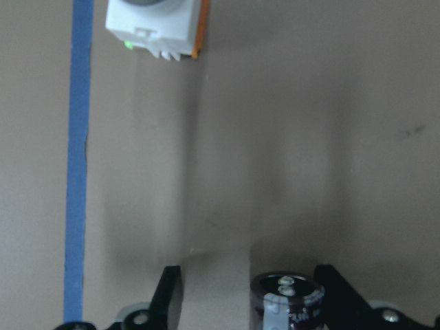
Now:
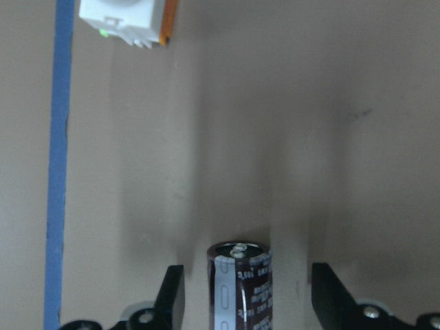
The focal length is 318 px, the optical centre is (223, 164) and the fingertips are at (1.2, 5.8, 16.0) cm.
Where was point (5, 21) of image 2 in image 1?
[16, 32]
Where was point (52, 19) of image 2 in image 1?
[69, 30]
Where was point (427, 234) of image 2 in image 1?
out of view
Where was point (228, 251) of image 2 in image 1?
[276, 286]
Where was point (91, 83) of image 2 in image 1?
[113, 100]
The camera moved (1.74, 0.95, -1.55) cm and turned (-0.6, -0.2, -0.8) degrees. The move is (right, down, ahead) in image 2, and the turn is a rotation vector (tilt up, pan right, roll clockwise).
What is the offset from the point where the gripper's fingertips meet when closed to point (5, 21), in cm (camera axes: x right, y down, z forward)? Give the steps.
Same point in image 1: (16, 32)
Lens distortion: small
With the camera's turn undone = (16, 32) rotated by (0.6, 0.2, 0.8) degrees = (19, 26)
Parallax in x = 19 - 5 = 14 px
Pixels from centre = 19 - 223 = -204 px
Depth = (focal length · move right - pixels from centre · move ahead) / parallax = (318 · 1.74 - (-204) · (-1.55)) / 14 = (553.32 - 316.2) / 14 = 237.12 / 14 = 16.9 cm
Right of the camera = (x - centre x) · depth / focal length = (5 - 223) · 16.9 / 318 = -11.6 cm
Down from the camera = (y - centre y) · depth / focal length = (21 - 164) · 16.9 / 318 = -7.6 cm
Offset = (right, down, depth) - fingertips = (-11.6, -7.6, 16.9) - (1.2, 5.8, 16.0) = (-12.8, -13.4, 0.9) cm
Between the fingers? no
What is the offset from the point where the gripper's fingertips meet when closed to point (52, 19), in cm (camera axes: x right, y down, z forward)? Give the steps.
Same point in image 1: (69, 30)
Lens distortion: small
With the camera's turn undone = (69, 30) rotated by (0.6, 0.2, 0.8) degrees = (72, 24)
Parallax in x = 72 - 52 = 20 px
Pixels from centre = 72 - 223 = -151 px
Depth = (focal length · move right - pixels from centre · move ahead) / parallax = (318 · 1.74 - (-151) · (-1.55)) / 20 = (553.32 - 234.05) / 20 = 319.27 / 20 = 16.0 cm
Right of the camera = (x - centre x) · depth / focal length = (52 - 223) · 16.0 / 318 = -8.6 cm
Down from the camera = (y - centre y) · depth / focal length = (19 - 164) · 16.0 / 318 = -7.3 cm
Offset = (right, down, depth) - fingertips = (-8.6, -7.3, 16.0) - (1.2, 5.8, 16.0) = (-9.8, -13.1, 0.0) cm
Between the fingers? no
